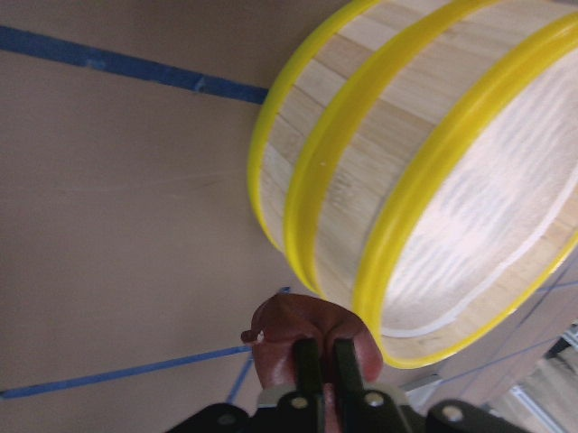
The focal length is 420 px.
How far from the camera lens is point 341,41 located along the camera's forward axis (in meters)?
0.234

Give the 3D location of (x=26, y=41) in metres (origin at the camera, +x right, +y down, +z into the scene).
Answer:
(-0.119, -0.078, 0.185)

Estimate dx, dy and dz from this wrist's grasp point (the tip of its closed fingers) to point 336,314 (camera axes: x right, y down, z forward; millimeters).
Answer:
(5, -19, 6)

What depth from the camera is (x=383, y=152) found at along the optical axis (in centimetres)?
19.4

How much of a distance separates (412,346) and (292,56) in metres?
0.215

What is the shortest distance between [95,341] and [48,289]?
0.075 meters

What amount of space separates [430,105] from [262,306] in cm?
11.5

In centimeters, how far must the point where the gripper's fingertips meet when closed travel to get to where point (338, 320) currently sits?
1.9

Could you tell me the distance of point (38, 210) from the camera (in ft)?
0.789

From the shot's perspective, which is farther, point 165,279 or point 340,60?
point 165,279

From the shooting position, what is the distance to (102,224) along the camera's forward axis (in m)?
0.268

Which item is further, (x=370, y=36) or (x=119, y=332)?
(x=119, y=332)

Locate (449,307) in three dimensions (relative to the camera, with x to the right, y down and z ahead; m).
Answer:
(0.119, 0.070, 0.319)

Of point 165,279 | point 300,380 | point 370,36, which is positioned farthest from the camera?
point 165,279

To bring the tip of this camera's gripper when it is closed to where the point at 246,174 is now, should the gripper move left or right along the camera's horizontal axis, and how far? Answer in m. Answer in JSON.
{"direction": "left", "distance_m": 0.045}

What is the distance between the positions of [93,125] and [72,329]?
0.559ft

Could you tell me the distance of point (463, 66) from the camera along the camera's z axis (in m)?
0.186

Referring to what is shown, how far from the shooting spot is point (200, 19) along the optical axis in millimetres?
219

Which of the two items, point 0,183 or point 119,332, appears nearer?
point 0,183

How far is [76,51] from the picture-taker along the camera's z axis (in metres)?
0.198

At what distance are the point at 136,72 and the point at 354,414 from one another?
0.631 feet

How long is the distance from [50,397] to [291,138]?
29.4cm

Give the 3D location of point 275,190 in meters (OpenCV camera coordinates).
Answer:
(-0.011, -0.016, 0.260)

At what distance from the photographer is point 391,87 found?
203 mm

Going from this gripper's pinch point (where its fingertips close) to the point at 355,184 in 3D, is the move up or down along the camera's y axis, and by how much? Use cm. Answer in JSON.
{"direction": "up", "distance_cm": 7.4}

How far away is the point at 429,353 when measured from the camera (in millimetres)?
308

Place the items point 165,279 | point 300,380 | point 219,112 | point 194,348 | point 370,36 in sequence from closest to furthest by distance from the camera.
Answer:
1. point 300,380
2. point 370,36
3. point 219,112
4. point 165,279
5. point 194,348
